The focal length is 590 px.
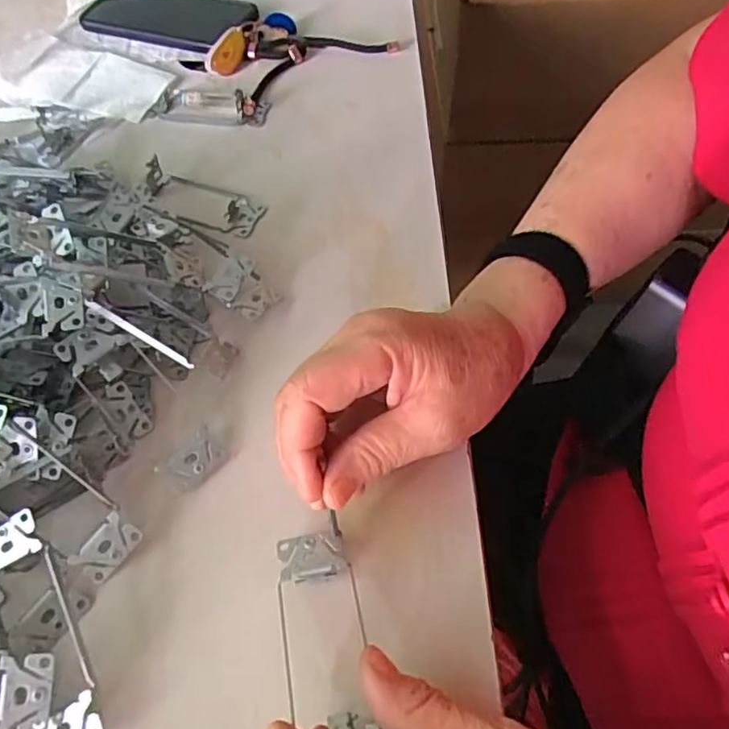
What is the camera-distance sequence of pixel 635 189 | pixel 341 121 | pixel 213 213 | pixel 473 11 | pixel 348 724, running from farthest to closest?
1. pixel 473 11
2. pixel 341 121
3. pixel 213 213
4. pixel 635 189
5. pixel 348 724

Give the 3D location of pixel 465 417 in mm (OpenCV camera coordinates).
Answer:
(45, 24, 275)

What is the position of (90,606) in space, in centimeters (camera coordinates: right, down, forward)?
(-13.3, 11.7, 28.6)

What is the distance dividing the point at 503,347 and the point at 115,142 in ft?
1.17

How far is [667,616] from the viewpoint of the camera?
30.6 cm

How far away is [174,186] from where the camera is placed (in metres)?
0.43

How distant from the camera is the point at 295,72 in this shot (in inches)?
19.85

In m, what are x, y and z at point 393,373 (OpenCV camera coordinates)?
(0.013, 0.004, 0.269)

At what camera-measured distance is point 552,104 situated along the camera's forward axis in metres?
0.83

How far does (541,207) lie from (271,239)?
18.0cm

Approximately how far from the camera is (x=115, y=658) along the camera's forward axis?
0.28m

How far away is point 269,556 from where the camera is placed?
300mm

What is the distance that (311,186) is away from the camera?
1.442 ft

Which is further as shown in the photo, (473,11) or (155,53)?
(473,11)

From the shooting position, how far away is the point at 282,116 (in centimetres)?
47.6

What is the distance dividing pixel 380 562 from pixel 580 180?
23.4 cm

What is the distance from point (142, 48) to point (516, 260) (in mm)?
422

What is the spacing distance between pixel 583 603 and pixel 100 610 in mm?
264

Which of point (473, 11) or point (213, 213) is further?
point (473, 11)

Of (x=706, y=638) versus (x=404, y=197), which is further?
(x=404, y=197)

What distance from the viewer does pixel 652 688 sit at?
0.31 meters

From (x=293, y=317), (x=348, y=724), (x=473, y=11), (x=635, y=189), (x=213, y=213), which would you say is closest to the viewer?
(x=348, y=724)

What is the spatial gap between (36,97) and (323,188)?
0.914 feet
